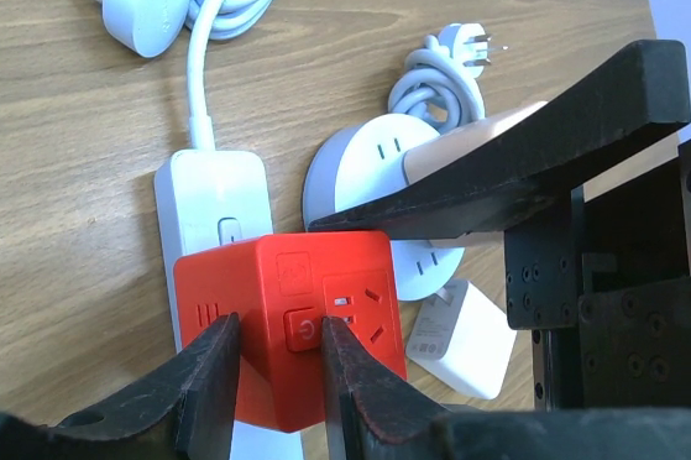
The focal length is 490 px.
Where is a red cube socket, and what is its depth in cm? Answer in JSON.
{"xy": [283, 281], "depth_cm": 14.3}
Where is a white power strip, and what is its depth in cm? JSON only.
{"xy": [211, 192], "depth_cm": 19.9}
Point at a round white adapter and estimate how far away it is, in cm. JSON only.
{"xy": [357, 167], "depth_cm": 24.0}
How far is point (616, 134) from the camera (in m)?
0.10
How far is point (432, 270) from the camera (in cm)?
26.8
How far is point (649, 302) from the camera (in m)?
0.11
